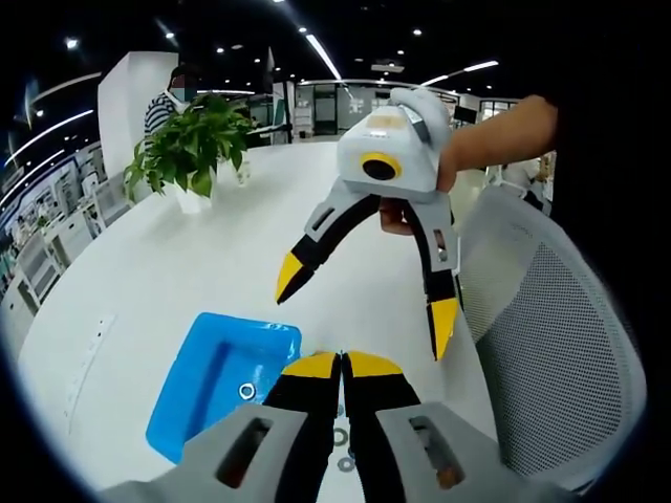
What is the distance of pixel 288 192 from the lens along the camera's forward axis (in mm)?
637

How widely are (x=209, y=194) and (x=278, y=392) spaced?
0.551m

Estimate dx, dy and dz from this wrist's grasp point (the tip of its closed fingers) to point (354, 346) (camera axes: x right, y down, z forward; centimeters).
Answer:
(1.4, 4.9, 12.3)

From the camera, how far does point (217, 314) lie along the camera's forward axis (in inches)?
8.23

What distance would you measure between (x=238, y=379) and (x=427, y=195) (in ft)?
0.844

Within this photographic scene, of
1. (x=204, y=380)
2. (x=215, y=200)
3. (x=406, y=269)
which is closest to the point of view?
(x=204, y=380)

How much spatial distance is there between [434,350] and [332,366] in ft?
0.310

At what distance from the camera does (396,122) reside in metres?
0.124

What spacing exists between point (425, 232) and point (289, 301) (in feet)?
0.679

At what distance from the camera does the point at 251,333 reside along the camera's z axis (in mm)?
210

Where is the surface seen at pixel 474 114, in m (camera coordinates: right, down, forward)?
(3.078, -3.150, 3.634)

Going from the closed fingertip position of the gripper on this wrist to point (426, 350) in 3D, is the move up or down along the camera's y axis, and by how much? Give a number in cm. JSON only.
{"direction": "down", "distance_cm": 5.6}

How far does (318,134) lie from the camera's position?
18.651ft

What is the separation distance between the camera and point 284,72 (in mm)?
3956

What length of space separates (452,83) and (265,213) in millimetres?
6498

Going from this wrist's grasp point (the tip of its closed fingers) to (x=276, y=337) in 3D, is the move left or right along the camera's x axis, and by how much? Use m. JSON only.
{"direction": "left", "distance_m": 0.067}

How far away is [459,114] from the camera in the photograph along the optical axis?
3.714 metres

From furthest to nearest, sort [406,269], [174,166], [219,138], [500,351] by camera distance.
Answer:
[219,138]
[174,166]
[406,269]
[500,351]

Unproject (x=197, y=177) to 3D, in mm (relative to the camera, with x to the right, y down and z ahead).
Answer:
(-352, -186, 445)

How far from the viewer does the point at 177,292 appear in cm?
29.8

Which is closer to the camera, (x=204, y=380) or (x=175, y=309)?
(x=204, y=380)

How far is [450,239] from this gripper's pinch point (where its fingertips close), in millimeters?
117

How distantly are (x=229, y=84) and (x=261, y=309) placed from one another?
5.982m

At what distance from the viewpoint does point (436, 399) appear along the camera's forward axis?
0.176 metres

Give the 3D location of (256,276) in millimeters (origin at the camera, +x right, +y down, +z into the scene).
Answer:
(-134, 38, 337)

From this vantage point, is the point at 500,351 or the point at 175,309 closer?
the point at 500,351
